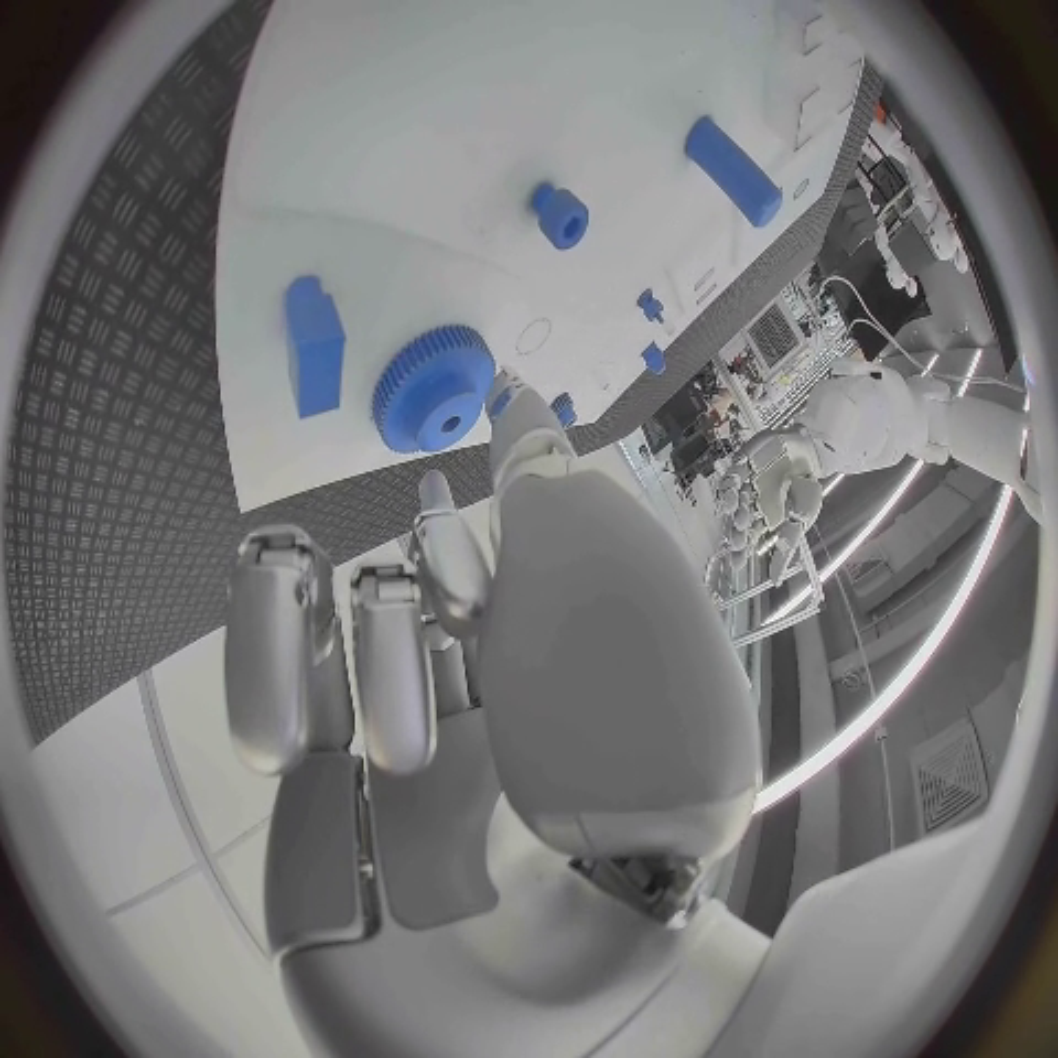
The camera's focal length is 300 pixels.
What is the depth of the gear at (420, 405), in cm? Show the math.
Actual span ≈ 5.7 cm
Endpoints: (383, 443), (484, 341)
Apparent span = sqrt((484 - 383)^2 + (443 - 341)^2) = 144 px
Depth = focal length * actual span / apparent span = 300 * 5.7 / 144 = 11.9 cm
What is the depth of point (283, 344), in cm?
6.3
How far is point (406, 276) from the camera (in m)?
0.076
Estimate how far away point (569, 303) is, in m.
0.145
